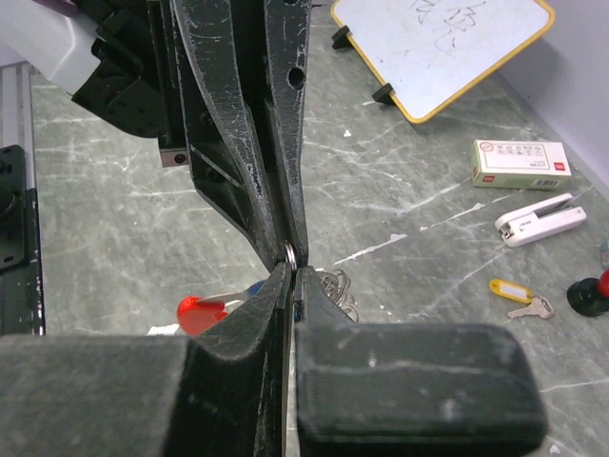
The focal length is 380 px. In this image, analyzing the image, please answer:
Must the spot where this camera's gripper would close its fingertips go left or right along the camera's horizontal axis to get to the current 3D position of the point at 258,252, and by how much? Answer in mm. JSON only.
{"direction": "left", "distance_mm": 21}

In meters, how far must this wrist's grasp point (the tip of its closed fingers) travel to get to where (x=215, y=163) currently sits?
0.069

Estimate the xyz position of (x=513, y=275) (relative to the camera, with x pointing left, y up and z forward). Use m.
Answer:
(-0.240, -0.059, 0.441)

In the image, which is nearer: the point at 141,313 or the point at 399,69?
the point at 141,313

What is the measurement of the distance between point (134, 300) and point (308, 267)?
14.17 inches

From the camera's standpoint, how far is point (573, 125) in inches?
21.13

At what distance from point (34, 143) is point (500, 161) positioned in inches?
25.93

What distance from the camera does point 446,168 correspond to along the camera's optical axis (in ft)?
1.698

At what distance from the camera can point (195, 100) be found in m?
0.166

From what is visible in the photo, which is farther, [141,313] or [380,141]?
[380,141]

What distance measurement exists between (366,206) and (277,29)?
13.96 inches

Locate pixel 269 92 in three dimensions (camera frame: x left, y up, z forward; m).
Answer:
(0.017, 0.055, 0.154)

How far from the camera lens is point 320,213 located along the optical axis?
1.588ft

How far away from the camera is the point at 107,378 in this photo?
0.105 ft

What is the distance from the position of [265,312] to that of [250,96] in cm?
9.9

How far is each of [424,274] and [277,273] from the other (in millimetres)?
347

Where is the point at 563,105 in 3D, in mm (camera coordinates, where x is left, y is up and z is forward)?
(-368, 176, 540)

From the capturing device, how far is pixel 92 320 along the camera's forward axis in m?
0.420

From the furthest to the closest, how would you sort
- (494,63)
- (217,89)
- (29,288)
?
(494,63), (29,288), (217,89)

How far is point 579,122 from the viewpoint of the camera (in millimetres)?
527

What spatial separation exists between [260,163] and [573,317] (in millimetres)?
431

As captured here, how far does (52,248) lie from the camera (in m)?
0.464

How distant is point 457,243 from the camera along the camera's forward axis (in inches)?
18.20

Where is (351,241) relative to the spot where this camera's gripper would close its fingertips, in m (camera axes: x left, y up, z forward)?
(-0.053, -0.002, 0.315)

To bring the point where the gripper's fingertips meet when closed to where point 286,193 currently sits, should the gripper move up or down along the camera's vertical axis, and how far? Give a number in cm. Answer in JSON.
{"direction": "up", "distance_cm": 3.0}

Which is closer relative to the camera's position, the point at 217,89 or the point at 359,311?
the point at 217,89

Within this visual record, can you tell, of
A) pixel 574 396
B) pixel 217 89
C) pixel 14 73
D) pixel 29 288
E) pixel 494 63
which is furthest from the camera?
pixel 14 73
